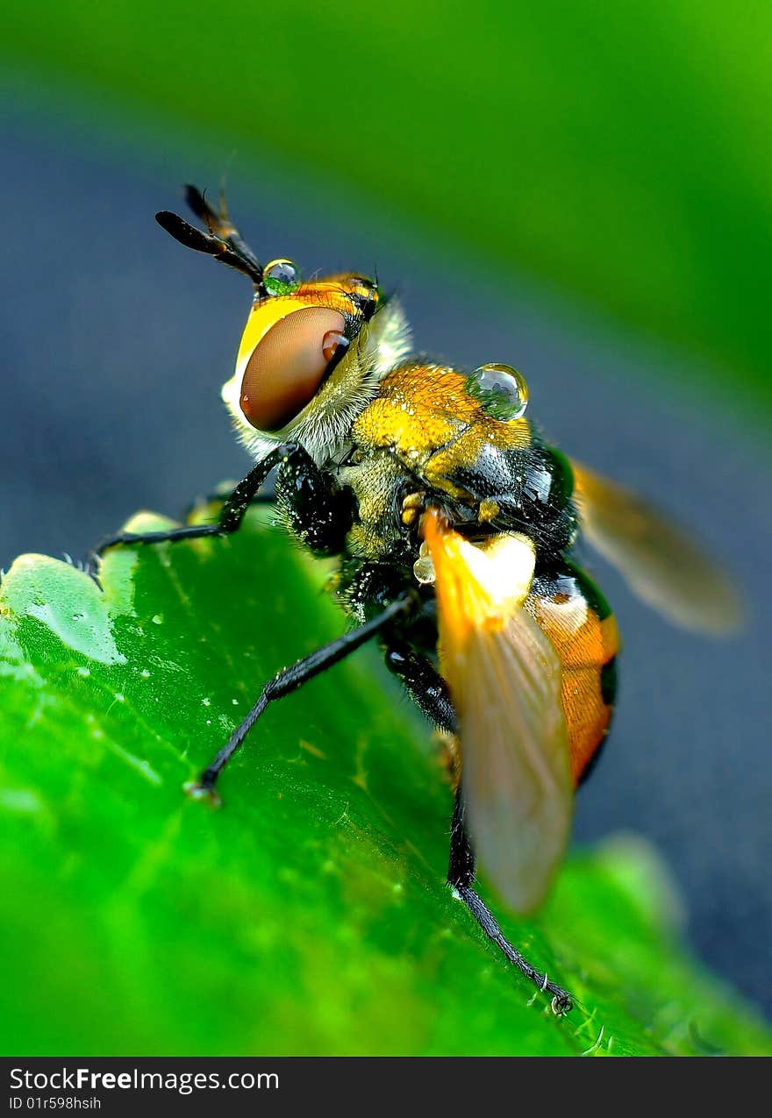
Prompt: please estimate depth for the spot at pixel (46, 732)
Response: 20 mm

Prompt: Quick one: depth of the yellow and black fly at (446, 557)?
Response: 23 mm

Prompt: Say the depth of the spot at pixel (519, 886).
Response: 20 mm

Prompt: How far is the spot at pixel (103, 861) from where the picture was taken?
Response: 18 mm

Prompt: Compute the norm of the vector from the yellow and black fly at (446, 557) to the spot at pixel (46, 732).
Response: 7 mm

